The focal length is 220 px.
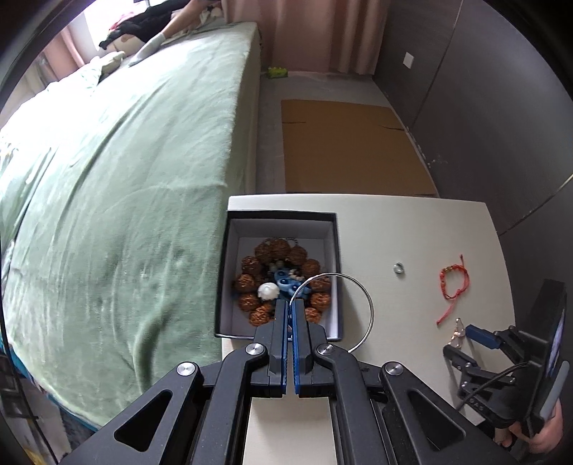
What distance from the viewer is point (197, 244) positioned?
25.1 centimetres

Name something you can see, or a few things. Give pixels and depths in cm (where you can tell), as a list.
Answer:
- thin silver hoop bangle (371, 311)
- tabletop (412, 229): 26.1 cm
- open black box (229, 272): 19.8 cm
- green bed (125, 179): 29.3 cm

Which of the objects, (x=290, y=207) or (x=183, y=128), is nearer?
(x=290, y=207)

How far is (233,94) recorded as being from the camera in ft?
1.291

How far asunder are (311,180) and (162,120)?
23.13 inches

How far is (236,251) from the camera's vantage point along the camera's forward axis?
0.705 feet

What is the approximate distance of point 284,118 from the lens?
3.183 feet

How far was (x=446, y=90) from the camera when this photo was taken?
22.52 inches

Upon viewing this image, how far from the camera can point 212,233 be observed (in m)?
0.259

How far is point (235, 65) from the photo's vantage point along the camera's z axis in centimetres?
46.2

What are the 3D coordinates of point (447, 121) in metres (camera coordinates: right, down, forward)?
(0.680, -0.545, 0.643)

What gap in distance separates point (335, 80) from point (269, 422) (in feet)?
5.544

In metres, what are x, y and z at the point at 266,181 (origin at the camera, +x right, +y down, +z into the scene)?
(-0.085, -0.259, 0.821)

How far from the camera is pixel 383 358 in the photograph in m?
0.203

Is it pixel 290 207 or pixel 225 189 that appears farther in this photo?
pixel 225 189

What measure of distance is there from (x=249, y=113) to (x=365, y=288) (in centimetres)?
57.4

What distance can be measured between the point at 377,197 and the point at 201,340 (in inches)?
11.02
